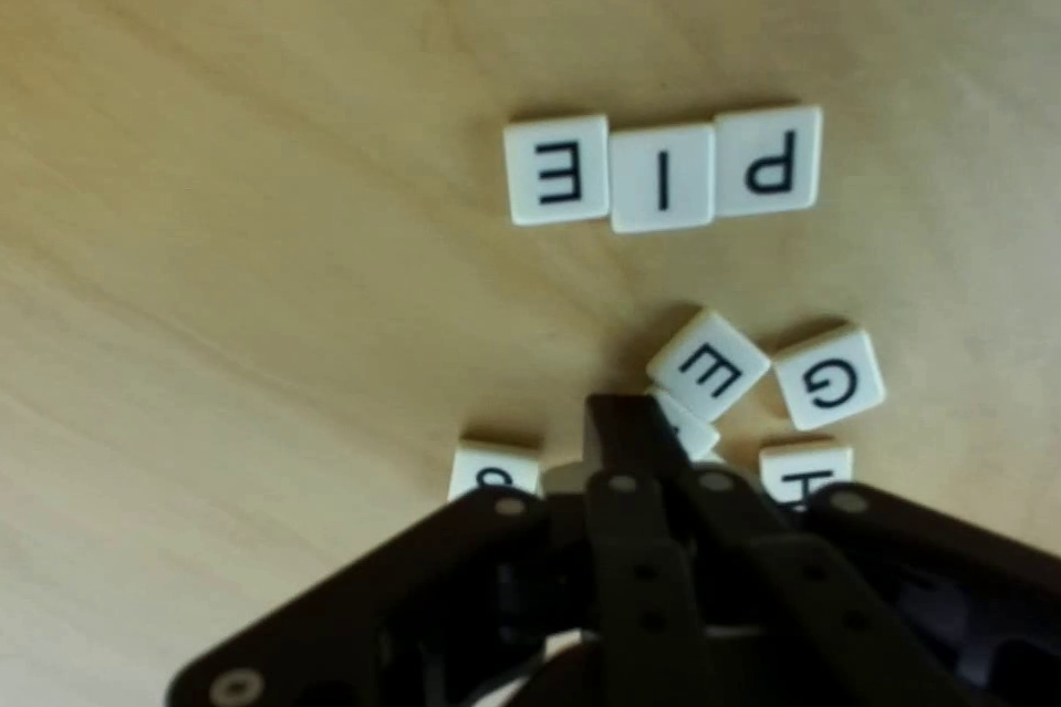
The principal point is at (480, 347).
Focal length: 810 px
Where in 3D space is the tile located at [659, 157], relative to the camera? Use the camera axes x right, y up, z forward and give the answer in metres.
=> (0.032, 0.035, 0.147)
